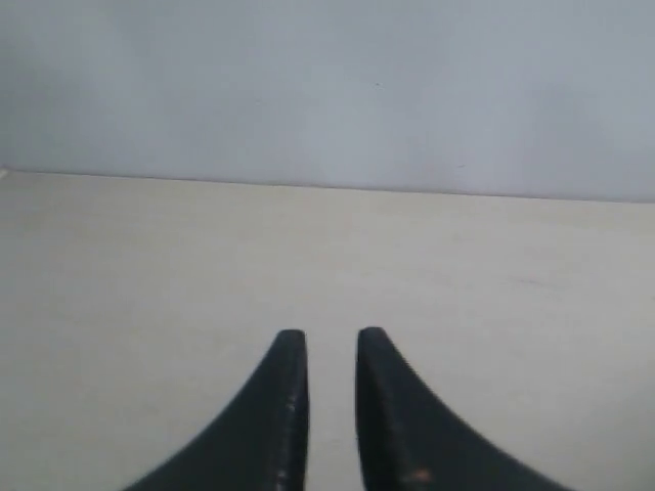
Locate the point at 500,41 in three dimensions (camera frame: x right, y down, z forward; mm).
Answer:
(178, -188, 516)

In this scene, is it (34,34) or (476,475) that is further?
(34,34)

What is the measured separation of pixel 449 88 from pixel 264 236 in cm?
31.1

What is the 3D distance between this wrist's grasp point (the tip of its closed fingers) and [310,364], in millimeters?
439

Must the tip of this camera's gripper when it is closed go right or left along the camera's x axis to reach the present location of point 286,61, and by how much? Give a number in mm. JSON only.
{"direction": "left", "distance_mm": 49}

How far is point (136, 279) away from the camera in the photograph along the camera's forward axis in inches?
27.20

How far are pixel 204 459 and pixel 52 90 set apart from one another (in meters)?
0.830

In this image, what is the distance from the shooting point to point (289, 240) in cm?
68.7

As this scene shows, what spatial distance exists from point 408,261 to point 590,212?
227 millimetres

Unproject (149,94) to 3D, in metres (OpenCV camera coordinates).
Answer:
(-0.247, -0.185, 0.711)

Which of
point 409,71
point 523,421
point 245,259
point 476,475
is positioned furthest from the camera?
point 245,259

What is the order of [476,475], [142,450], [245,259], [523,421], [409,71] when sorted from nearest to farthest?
[476,475] → [523,421] → [142,450] → [409,71] → [245,259]

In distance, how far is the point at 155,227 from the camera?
0.764 metres

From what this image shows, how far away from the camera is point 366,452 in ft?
0.332

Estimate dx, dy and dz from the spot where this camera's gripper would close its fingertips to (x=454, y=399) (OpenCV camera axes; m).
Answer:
(0.121, 0.131, 0.363)

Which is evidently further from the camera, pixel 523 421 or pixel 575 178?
pixel 575 178

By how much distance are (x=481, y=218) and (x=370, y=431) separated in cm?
58.6

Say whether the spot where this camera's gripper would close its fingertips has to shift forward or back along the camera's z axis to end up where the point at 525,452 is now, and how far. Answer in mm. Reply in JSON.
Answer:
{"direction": "forward", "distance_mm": 317}

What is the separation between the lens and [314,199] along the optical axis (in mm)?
739

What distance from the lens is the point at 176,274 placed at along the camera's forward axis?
68.3 cm

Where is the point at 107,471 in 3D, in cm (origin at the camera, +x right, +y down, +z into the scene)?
(-21.5, 24.1, 50.2)

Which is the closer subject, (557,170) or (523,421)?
(523,421)

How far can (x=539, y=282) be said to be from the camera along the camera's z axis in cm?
55.8

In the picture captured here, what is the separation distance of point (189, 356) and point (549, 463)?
14.97 inches

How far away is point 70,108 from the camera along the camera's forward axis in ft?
2.567

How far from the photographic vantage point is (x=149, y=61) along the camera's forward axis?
66.7 centimetres

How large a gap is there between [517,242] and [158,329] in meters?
0.447
